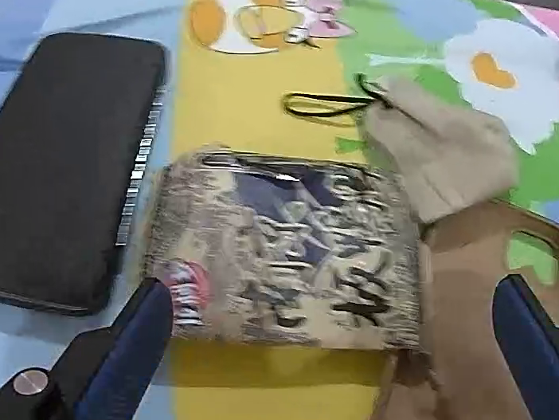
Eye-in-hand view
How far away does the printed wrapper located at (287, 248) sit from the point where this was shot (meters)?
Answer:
0.175 m.
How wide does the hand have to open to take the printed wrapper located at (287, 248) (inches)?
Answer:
4.0 in.
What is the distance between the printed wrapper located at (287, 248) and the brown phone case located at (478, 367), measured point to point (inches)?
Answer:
3.5 in.
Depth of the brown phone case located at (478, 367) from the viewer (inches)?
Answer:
7.0 in.
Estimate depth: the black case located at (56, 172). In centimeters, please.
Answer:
18.4 cm.
